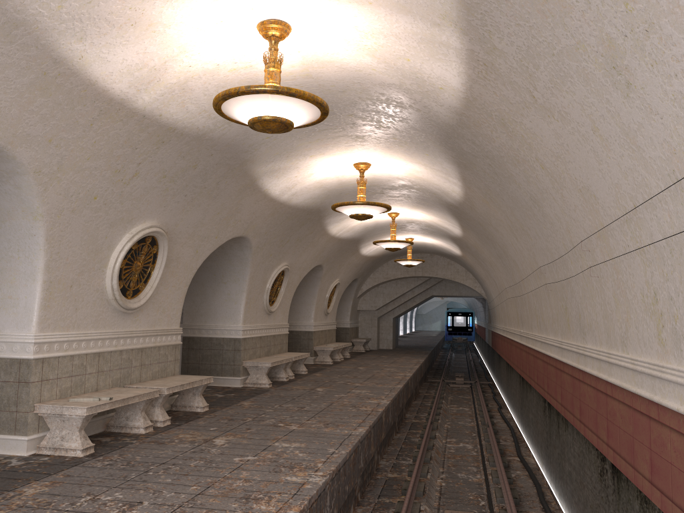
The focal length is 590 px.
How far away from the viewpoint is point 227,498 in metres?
4.77

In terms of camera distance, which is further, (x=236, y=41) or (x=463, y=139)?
(x=463, y=139)

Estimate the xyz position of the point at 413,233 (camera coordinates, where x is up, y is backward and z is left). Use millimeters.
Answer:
(706, -18153, -2180)

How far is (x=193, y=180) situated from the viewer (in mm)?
7873

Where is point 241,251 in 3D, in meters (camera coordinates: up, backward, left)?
(0.10, -11.44, 1.94)

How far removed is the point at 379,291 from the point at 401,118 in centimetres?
1816

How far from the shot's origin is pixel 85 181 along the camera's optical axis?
6162 millimetres

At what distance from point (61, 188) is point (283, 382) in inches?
310

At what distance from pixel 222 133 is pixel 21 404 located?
373cm

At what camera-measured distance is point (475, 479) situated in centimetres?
967

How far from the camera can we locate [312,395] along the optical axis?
1084 centimetres

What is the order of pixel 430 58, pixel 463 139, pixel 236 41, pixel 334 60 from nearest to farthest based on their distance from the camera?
pixel 430 58 < pixel 236 41 < pixel 334 60 < pixel 463 139

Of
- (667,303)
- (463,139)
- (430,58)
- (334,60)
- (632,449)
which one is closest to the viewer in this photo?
(667,303)

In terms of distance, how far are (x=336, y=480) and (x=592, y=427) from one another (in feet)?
8.33

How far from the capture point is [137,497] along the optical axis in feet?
15.6

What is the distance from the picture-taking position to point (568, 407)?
697 cm

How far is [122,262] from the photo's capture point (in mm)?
7446

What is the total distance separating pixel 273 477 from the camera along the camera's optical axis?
5.41 metres

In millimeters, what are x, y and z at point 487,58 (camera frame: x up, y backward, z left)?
(1468, -4391, -1077)

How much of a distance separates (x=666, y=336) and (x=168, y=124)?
5186mm

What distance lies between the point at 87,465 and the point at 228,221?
4799 mm

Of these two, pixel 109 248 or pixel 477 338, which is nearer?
pixel 109 248
